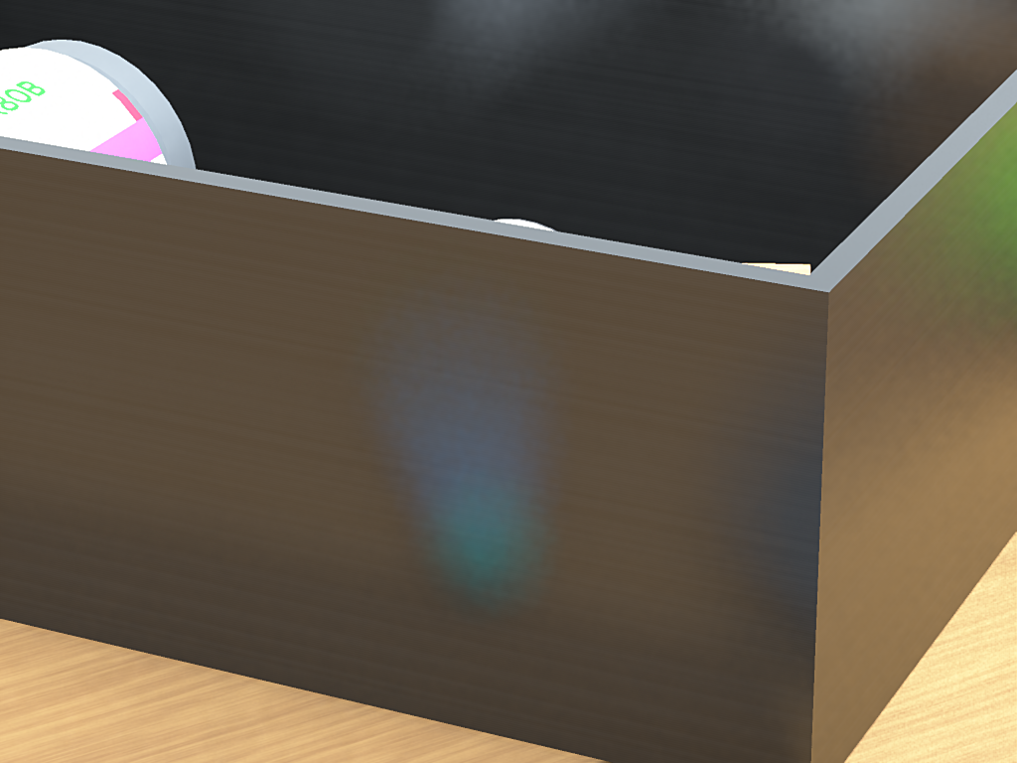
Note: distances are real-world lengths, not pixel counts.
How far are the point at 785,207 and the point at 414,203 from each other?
11.8cm

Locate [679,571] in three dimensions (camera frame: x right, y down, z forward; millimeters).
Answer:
(36, 40, 743)

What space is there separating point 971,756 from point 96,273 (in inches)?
8.69

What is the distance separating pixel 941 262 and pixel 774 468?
7.6 centimetres

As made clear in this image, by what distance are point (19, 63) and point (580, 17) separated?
16.0 centimetres

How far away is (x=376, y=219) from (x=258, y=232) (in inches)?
1.17

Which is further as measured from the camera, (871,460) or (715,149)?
(715,149)

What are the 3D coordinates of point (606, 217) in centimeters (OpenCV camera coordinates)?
(2.8, -4.7, 101.4)

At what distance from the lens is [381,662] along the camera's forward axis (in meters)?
0.786

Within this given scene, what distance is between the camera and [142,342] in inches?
30.76

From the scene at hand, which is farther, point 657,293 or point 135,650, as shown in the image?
point 135,650

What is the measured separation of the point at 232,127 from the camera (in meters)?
1.059

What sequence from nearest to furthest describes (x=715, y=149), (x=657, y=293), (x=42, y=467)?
1. (x=657, y=293)
2. (x=42, y=467)
3. (x=715, y=149)

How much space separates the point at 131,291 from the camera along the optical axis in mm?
777

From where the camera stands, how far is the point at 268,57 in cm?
104.3

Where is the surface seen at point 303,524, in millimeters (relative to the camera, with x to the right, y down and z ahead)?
(-46, 32, 781)

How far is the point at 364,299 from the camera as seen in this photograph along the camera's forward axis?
29.57 inches

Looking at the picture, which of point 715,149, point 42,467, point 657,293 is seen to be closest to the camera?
point 657,293

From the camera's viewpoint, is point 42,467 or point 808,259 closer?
point 42,467

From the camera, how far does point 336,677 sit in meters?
0.794

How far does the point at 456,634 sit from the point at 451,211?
28.3 centimetres

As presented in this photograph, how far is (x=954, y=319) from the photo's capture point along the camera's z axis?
0.788 m

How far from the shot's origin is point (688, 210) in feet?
3.287
